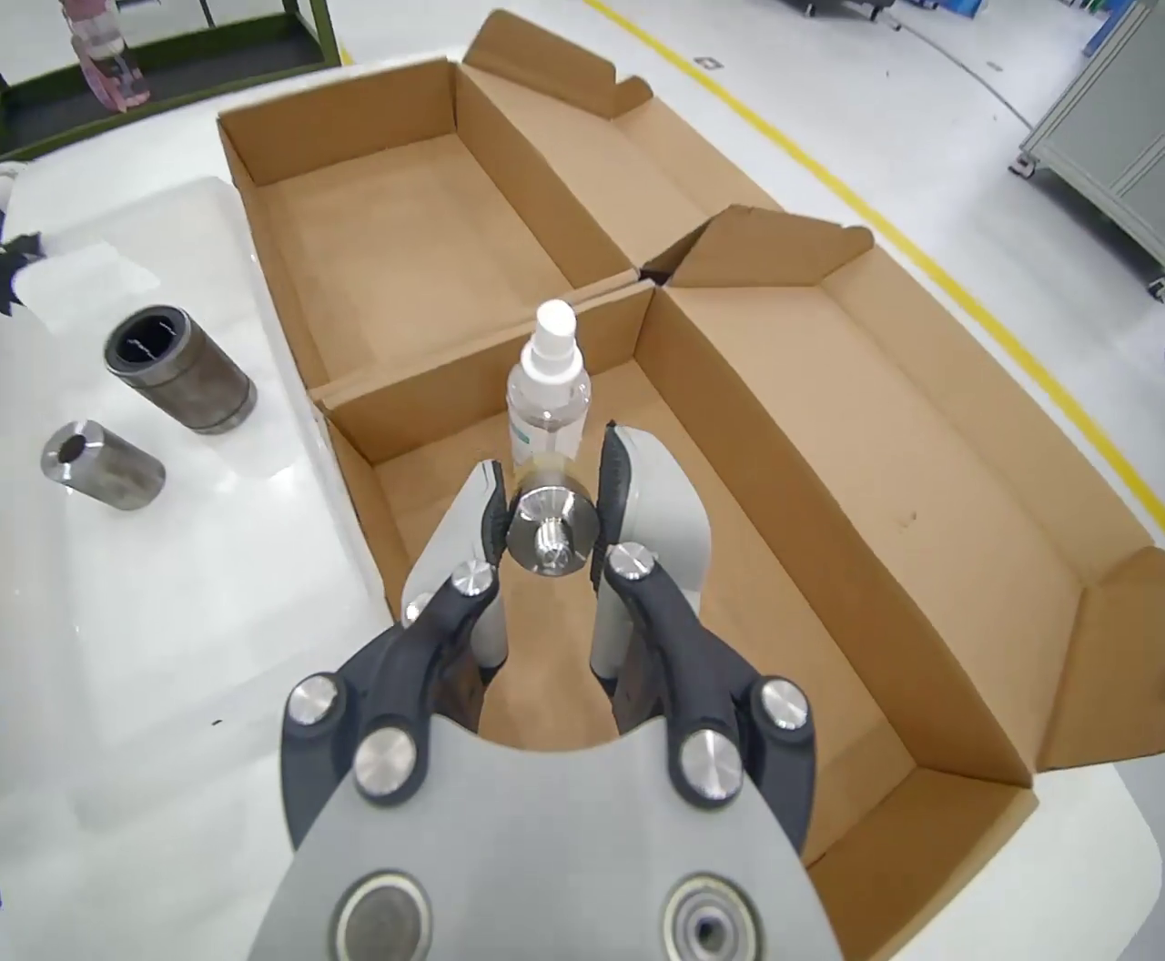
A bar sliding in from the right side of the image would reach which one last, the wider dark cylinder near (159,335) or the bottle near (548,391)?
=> the wider dark cylinder
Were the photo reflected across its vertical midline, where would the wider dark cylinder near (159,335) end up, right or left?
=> right
